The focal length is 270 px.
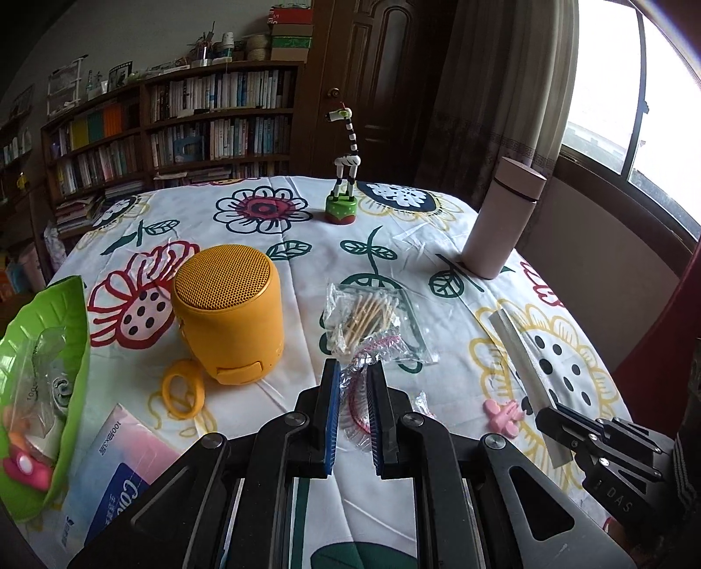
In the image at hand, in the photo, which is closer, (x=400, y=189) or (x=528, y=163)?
(x=400, y=189)

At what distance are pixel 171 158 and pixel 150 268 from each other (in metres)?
1.260

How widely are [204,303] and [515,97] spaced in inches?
56.14

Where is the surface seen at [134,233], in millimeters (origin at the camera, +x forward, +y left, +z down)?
(290, 317, -92)

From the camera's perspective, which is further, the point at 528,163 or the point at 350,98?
the point at 350,98

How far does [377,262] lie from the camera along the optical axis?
312 mm

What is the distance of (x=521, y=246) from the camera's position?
112.0cm

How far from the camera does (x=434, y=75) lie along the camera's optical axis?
1167 mm

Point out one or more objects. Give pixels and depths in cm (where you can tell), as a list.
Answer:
- creased cotton-like floral tablecloth [307, 280]: 26.9 cm
- glossy clear bag [373, 315]
- matt mesh-topped yellow speaker [228, 313]

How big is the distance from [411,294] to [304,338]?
125 millimetres

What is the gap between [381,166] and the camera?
1581mm

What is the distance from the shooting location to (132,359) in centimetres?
16.7

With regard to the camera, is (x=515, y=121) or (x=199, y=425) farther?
(x=515, y=121)

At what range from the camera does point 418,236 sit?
37.7 cm

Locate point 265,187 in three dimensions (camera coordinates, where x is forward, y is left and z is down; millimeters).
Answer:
(421, 149, -189)

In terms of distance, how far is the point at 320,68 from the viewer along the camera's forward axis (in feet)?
3.493

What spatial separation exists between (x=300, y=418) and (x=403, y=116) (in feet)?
5.859

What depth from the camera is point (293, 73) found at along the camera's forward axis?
95.6cm
